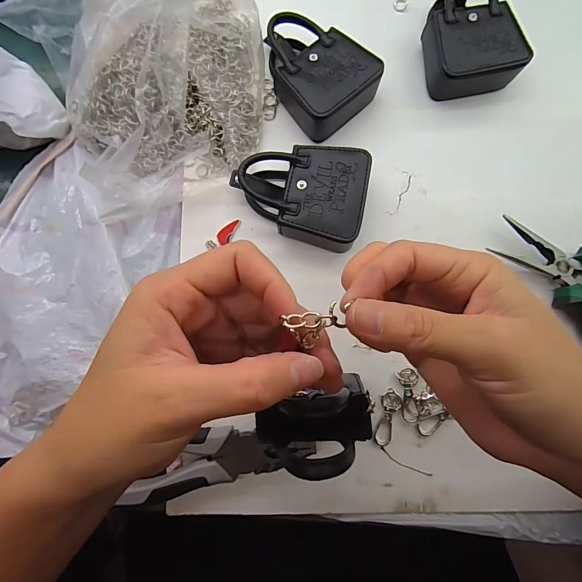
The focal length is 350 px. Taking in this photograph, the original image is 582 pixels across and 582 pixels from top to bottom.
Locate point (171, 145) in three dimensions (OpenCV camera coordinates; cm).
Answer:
(-10.2, -12.5, 29.1)

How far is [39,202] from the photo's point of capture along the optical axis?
0.280m

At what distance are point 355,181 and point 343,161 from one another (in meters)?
0.019

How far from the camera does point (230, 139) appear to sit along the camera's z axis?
285 millimetres

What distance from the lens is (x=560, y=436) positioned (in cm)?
12.6

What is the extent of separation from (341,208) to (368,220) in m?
0.043

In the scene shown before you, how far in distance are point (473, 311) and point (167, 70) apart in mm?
299

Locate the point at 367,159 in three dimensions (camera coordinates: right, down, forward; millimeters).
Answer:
(59, -102, 258)

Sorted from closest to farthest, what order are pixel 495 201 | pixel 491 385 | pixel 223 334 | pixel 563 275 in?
pixel 491 385 → pixel 223 334 → pixel 563 275 → pixel 495 201

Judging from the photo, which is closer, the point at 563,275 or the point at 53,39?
the point at 563,275

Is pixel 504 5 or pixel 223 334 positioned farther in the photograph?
pixel 504 5

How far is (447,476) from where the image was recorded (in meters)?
0.263

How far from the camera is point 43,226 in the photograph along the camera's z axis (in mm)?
275

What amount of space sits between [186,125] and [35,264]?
0.162 m

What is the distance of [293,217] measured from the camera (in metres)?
0.257

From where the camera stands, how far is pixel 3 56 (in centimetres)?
27.1

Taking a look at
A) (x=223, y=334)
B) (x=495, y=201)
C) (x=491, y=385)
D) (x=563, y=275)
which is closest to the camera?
(x=491, y=385)

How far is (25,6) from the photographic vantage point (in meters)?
0.269

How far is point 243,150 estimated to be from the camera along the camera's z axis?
0.957 feet

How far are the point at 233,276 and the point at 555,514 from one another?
0.981 feet

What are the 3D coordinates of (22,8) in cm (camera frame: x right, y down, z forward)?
(-21.4, -22.6, 26.8)

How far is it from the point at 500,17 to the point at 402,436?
34.9cm

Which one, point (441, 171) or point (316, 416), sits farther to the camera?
point (441, 171)
